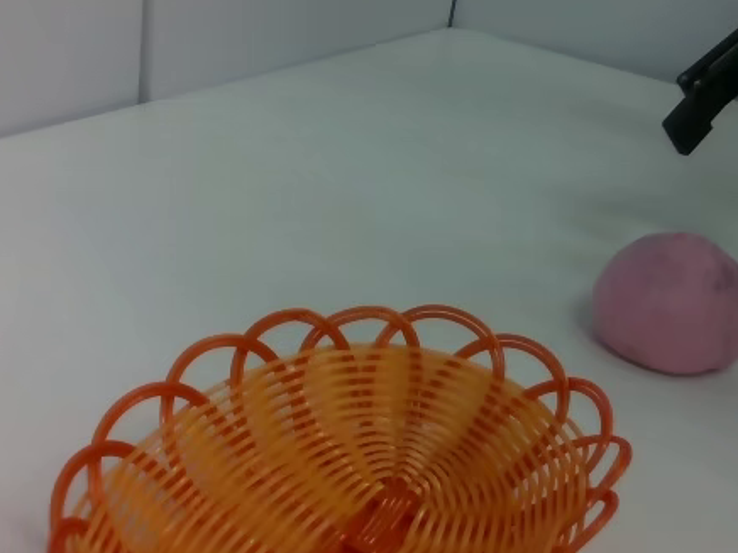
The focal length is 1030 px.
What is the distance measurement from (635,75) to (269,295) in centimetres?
50.0

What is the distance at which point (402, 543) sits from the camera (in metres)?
0.284

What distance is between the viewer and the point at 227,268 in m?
0.428

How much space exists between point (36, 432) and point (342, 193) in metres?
0.241

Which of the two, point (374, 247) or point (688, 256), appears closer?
point (688, 256)

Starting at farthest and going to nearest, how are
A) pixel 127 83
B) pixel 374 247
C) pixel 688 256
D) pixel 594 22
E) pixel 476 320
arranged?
1. pixel 594 22
2. pixel 127 83
3. pixel 374 247
4. pixel 688 256
5. pixel 476 320

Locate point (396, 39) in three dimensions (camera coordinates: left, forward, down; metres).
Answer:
(-0.022, 0.804, -0.184)

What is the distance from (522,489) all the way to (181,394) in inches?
3.95

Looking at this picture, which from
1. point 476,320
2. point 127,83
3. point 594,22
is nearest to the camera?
point 476,320

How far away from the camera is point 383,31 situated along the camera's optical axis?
30.41 inches

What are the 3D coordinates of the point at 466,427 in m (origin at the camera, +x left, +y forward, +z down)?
(-0.030, 0.318, 0.047)

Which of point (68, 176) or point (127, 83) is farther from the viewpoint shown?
point (127, 83)

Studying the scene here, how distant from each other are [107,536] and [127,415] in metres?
0.084

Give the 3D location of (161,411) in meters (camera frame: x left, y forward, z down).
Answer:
(0.056, 0.279, 0.037)

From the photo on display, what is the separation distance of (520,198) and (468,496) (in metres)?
0.273

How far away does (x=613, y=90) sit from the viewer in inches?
30.31

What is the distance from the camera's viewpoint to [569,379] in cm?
31.1

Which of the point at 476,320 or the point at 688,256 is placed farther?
the point at 688,256

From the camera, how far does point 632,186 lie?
0.588 m

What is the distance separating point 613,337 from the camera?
0.405m

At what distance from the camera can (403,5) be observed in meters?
0.783

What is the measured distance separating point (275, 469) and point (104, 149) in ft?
0.921

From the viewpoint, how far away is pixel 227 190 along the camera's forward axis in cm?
50.1
